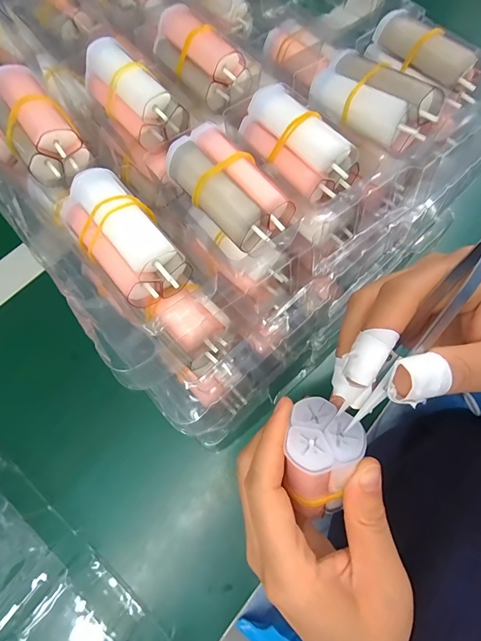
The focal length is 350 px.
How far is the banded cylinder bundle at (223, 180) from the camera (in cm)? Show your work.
Endpoints: (181, 137), (270, 239)
Physical span ≈ 6.7 cm
Apparent span = √((270 - 181)² + (239 - 137)²) = 135 px
Distance = focal length × physical span / apparent span = 350 × 6.7 / 135 = 17.4 cm
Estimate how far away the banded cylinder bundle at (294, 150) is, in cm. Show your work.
Endpoints: (252, 97), (347, 187)
Physical span ≈ 7.0 cm
Apparent span = √((347 - 252)² + (187 - 97)²) = 131 px
Distance = focal length × physical span / apparent span = 350 × 7.0 / 131 = 18.7 cm
